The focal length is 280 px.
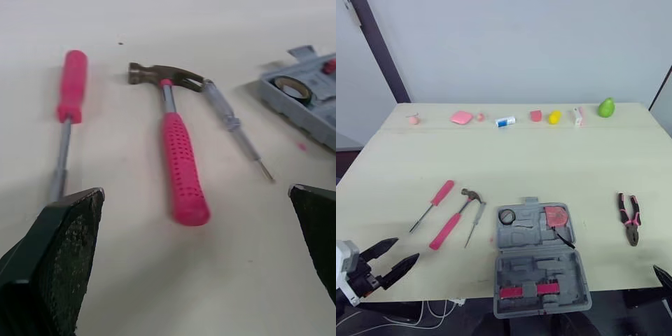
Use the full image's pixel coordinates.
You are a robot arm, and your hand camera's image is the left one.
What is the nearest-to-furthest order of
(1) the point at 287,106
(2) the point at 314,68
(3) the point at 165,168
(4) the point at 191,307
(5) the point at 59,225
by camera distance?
(5) the point at 59,225
(4) the point at 191,307
(3) the point at 165,168
(1) the point at 287,106
(2) the point at 314,68

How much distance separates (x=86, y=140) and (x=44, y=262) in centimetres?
14.5

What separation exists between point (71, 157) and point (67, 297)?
12.6 centimetres

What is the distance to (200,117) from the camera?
9.25 inches

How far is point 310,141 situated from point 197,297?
0.174 meters

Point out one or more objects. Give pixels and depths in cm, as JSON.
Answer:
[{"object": "hammer", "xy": [182, 164], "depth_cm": 17.8}]

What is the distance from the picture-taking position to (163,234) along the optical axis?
0.154m

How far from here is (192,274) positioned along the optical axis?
0.463 ft

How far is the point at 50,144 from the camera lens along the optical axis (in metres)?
0.187

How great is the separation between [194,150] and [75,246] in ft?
0.469

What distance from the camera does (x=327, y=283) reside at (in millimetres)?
78

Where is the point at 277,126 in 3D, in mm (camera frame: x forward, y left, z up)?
(243, -98, 37)

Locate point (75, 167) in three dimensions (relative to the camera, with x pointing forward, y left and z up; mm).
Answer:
(176, 59, 0)

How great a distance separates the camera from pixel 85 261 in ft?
0.268

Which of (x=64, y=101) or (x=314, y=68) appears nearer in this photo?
(x=64, y=101)

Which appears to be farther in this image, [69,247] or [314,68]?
[314,68]

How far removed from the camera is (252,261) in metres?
0.148

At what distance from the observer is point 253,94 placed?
27.5 centimetres
